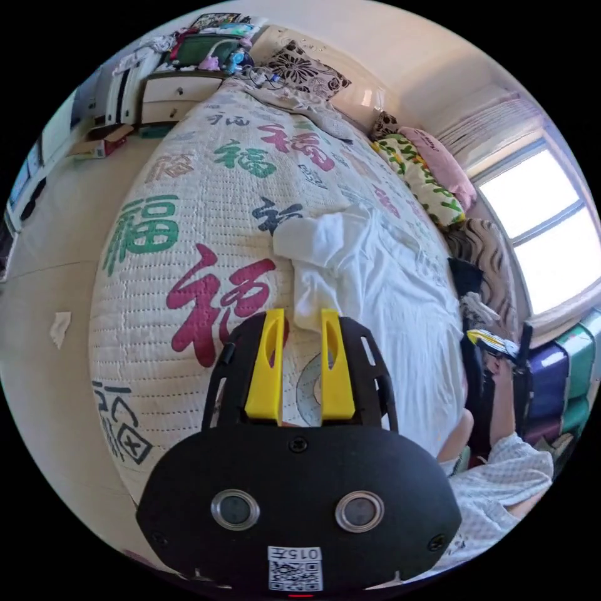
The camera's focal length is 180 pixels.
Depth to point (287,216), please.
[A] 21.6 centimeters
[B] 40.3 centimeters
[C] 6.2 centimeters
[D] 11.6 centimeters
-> [A]
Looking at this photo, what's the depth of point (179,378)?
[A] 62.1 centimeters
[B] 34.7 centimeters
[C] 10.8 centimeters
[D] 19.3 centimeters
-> [C]
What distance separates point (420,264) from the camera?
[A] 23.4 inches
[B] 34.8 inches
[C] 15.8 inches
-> [C]
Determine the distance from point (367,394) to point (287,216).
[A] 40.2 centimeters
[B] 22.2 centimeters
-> [B]
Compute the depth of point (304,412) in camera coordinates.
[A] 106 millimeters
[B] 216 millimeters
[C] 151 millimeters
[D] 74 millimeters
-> [C]
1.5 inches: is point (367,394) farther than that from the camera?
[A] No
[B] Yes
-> [B]
